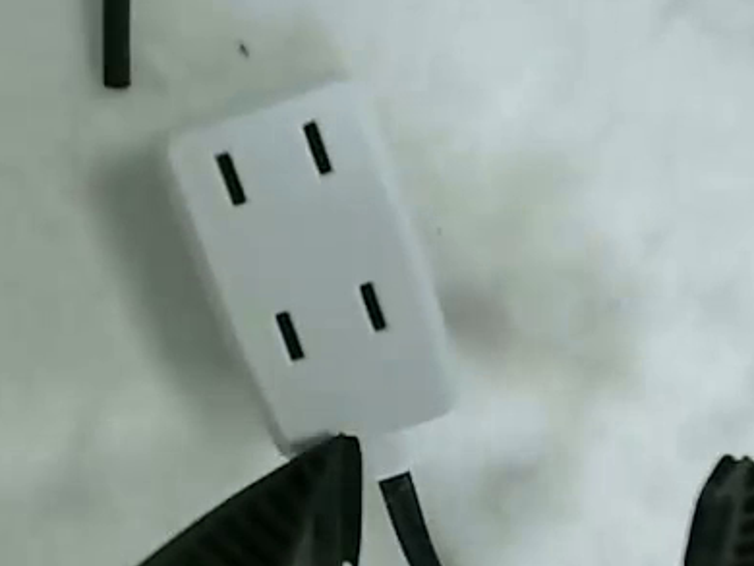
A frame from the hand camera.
Give me the range from the camera to the white outlet block. Measure in centimeters. Digits only.
Answer:
11.6
Edge to edge, how wide is the white outlet block? Measure in centimeters. Digits only.
Answer:
2.8
real length of the white outlet block? Measure in centimeters. Digits only.
Answer:
4.5
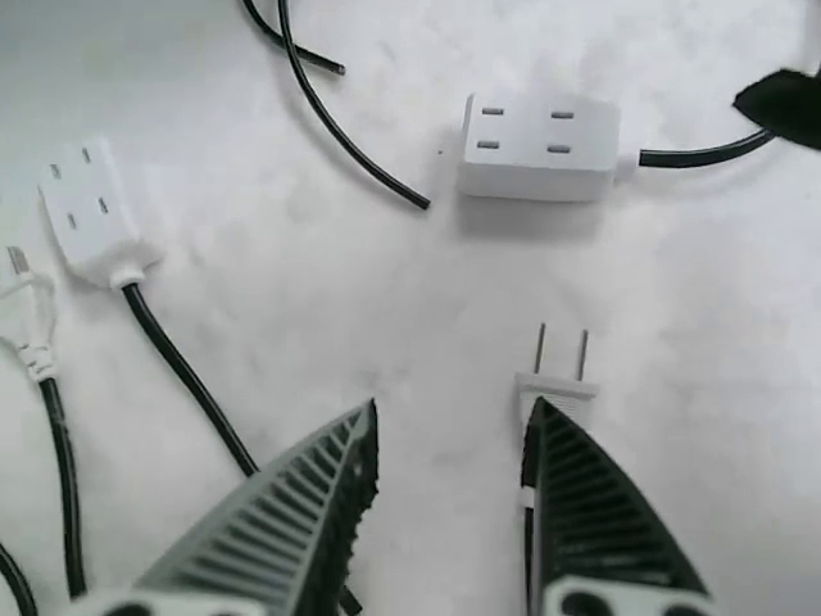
Give me the range from the camera to the white outlet socket. Measure in centimeters. Digits only.
Answer:
17.9
Edge to edge, how wide is the white outlet socket? Measure in centimeters. Digits only.
Answer:
3.1
real length of the white outlet socket? Measure in centimeters. Digits only.
Answer:
4.7
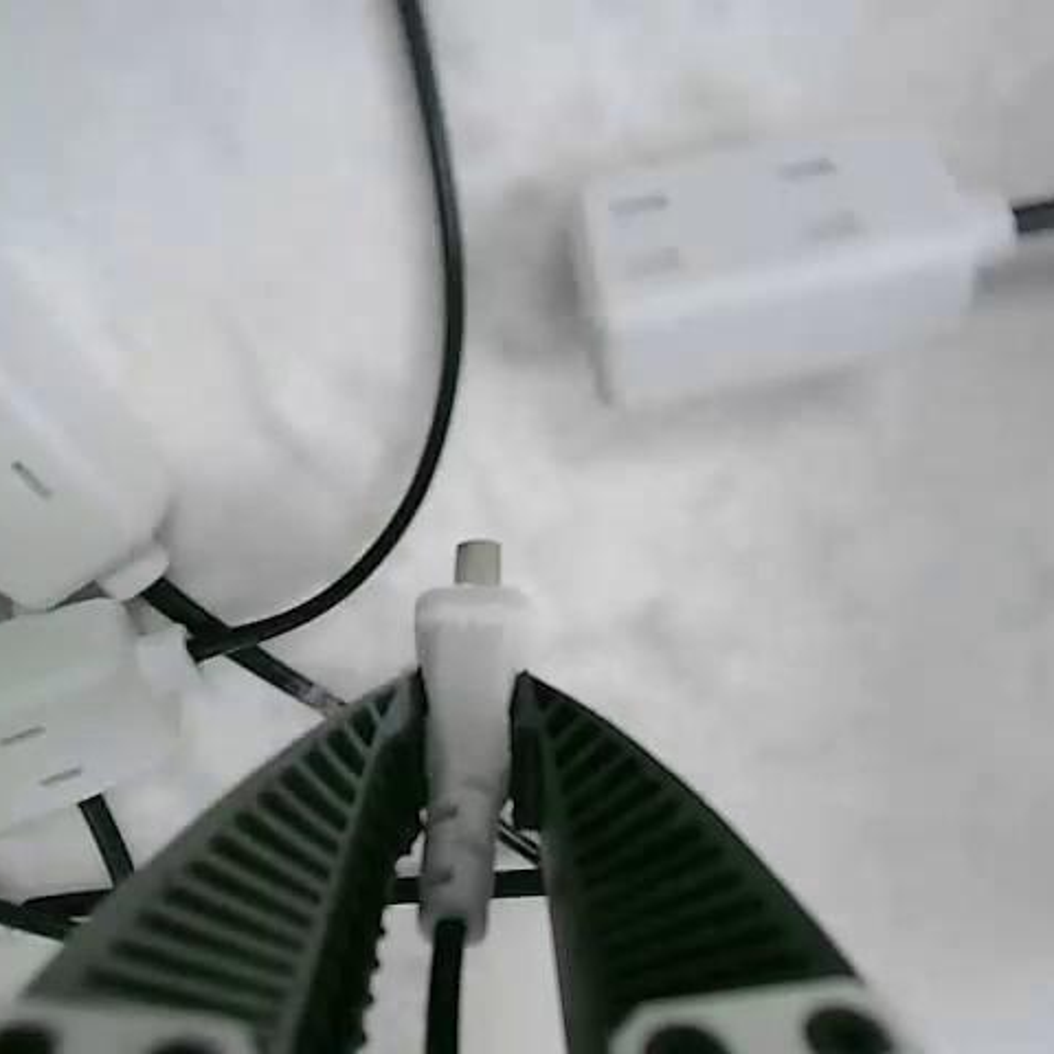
Give me the range from the camera to the white outlet socket. Measure in centimeters. Digits only.
Answer:
12.6
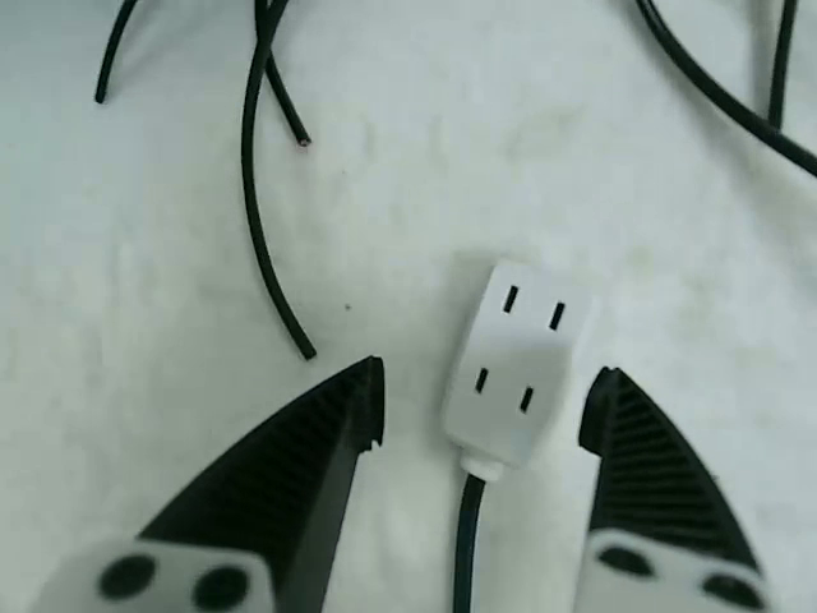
Give me the range from the camera to the white socket. Measure in centimeters. Digits only.
Answer:
14.4
